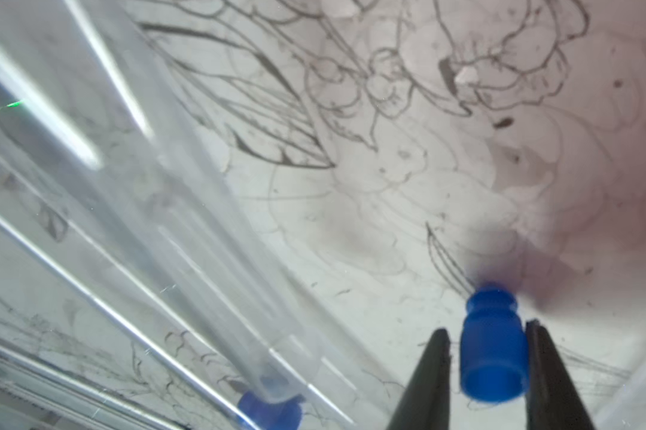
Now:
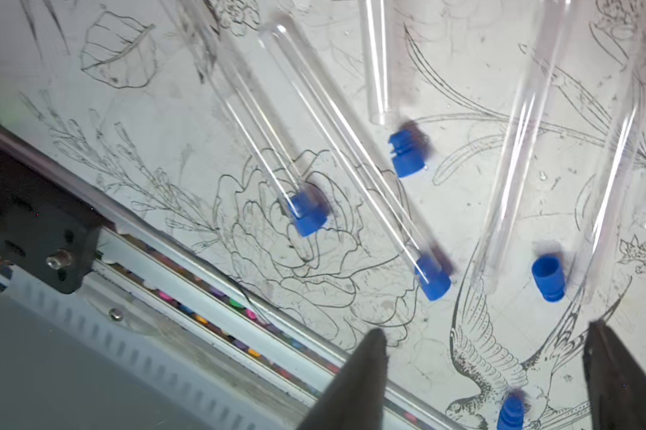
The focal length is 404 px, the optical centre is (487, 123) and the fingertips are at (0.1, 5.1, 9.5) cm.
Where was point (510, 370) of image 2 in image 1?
out of view
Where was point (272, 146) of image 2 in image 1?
[194, 335]
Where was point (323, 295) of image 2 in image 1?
out of view
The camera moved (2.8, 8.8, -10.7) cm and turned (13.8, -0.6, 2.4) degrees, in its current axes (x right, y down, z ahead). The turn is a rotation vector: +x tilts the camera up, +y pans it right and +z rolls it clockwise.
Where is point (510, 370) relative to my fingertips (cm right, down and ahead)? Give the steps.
In image 1: out of view, so can't triangulate
Depth by eye ~ 24.9 cm
Right of the camera ~ 1.4 cm
Down from the camera ~ 14.3 cm
From the fingertips = (right, down, depth) - fingertips = (1.4, 14.3, 24.9) - (0.1, 5.1, 9.5) = (1.3, 9.2, 15.4) cm
Between the fingers? no
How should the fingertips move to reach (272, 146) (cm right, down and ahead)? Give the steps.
In image 1: (194, 335)
Lens distortion: small
Without the rotation = (194, 335) rotated by (-13.8, 0.6, -2.4) degrees = (160, 493)
Shift in y = 493 - 146 = 347 px
Pixels from centre = 493 - 123 = 370 px
Depth = (focal length * move down - pixels from centre * move ahead) / shift = (404 * 8.8 - 370 * (-10.7)) / 347 = (3555.2 - (-3959)) / 347 = 7514.2 / 347 = 21.7 cm
Right of the camera = (x - centre x) * depth / focal length = (272 - 487) * 21.7 / 404 = -11.5 cm
Down from the camera = (y - centre y) * depth / focal length = (146 - 123) * 21.7 / 404 = 1.2 cm
From the fingertips = (right, down, depth) - fingertips = (-11.5, 1.2, 21.7) - (0.1, 5.1, 9.5) = (-11.6, -3.9, 12.2) cm
Between the fingers? no
